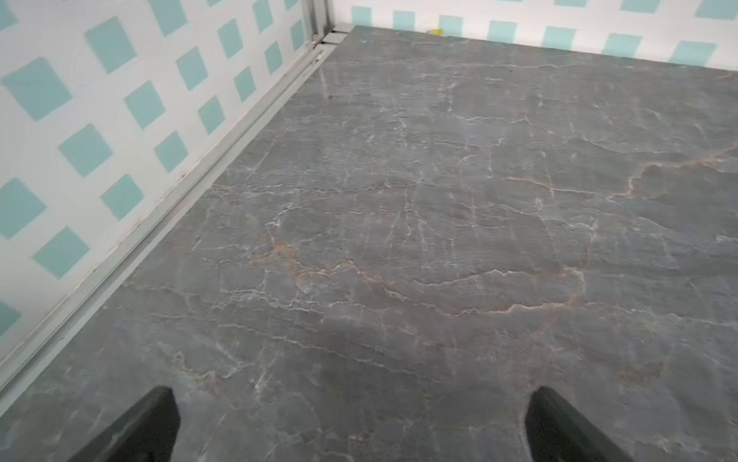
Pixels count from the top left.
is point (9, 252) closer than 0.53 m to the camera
Yes
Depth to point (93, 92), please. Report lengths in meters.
Around 0.248 m.
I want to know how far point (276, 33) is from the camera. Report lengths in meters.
It's about 0.411 m away.
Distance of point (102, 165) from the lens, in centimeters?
Point (102, 165) sits about 27.0 cm away.
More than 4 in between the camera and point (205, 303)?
Yes
